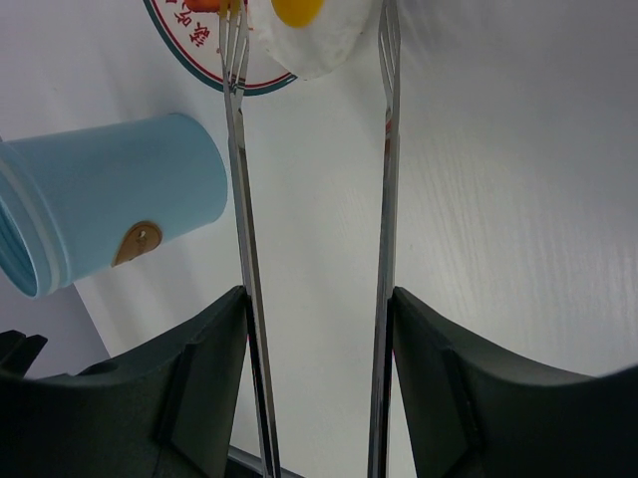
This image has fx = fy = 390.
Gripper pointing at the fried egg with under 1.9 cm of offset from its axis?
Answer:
no
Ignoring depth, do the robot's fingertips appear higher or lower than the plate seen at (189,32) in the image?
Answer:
In the image, the robot's fingertips appear lower than the plate seen at (189,32).
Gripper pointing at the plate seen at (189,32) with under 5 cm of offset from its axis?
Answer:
no
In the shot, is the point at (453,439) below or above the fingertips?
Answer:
In the shot, the point at (453,439) is below the fingertips.
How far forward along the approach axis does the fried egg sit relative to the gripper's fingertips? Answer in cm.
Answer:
Looking down the gripper's axis, the fingertips are behind the fried egg by 13.7 cm.
